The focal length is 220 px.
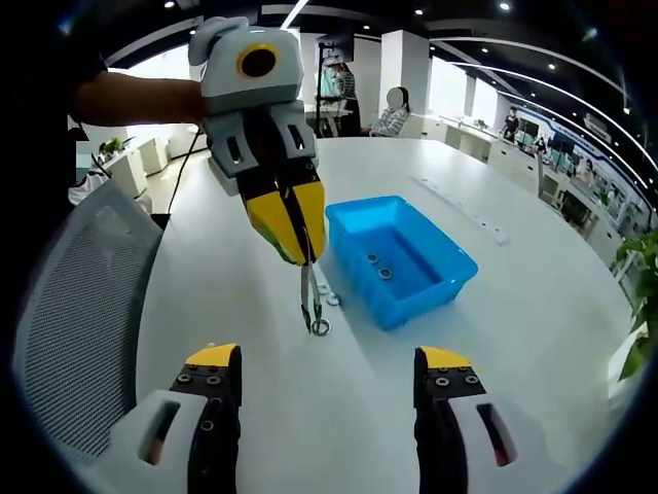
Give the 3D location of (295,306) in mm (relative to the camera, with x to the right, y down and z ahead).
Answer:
(-36, 58, 222)

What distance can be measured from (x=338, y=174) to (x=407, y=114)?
192.3 centimetres

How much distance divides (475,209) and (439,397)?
0.45 m

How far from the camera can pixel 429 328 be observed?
0.20 meters

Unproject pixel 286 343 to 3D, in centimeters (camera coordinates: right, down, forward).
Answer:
(-4.1, 8.7, 18.9)

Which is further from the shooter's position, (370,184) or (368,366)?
(370,184)

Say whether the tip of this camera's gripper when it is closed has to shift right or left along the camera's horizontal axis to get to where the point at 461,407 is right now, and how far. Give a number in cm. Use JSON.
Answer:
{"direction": "right", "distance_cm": 5.7}

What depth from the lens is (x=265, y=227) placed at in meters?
0.12

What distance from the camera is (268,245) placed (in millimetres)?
295

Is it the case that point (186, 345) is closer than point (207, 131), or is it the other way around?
point (207, 131)

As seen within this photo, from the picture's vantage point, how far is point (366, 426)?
0.428ft

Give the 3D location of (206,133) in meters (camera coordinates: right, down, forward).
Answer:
(-0.089, -0.085, 0.121)

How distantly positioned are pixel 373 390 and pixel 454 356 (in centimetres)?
7.8

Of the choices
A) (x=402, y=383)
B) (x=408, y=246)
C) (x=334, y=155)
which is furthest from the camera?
(x=334, y=155)

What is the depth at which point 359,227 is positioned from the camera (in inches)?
12.15

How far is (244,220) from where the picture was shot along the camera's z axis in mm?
343

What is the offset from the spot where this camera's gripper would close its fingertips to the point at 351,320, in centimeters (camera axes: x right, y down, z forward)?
(1.7, 0.8, 8.5)

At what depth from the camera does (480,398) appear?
0.225 ft

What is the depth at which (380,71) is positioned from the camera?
310.0 cm

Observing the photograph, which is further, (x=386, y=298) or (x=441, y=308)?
(x=441, y=308)

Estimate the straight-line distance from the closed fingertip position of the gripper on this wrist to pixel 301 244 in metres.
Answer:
0.07

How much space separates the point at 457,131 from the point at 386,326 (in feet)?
10.63

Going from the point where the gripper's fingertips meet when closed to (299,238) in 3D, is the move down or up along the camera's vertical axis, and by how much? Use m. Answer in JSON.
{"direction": "up", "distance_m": 0.070}

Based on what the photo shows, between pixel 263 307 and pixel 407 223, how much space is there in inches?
8.70

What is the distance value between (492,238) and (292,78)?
1.326 feet

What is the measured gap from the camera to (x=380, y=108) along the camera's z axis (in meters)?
3.56

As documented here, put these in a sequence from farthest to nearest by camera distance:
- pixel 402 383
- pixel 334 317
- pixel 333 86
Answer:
pixel 333 86 → pixel 334 317 → pixel 402 383
